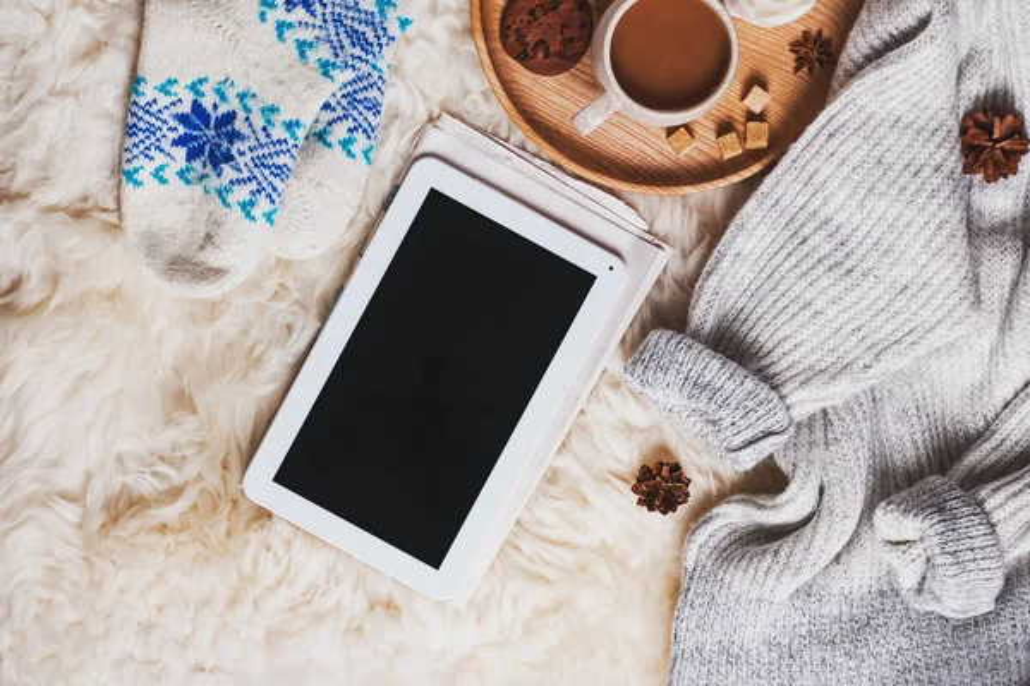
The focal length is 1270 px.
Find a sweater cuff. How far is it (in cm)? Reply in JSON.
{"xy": [709, 397], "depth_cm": 76.1}
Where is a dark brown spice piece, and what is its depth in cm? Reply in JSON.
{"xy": [993, 144], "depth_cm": 75.0}
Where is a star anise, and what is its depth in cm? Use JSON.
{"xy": [661, 487], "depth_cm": 80.5}
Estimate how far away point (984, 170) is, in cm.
75.5
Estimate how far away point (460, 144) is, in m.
0.791
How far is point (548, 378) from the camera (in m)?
0.792
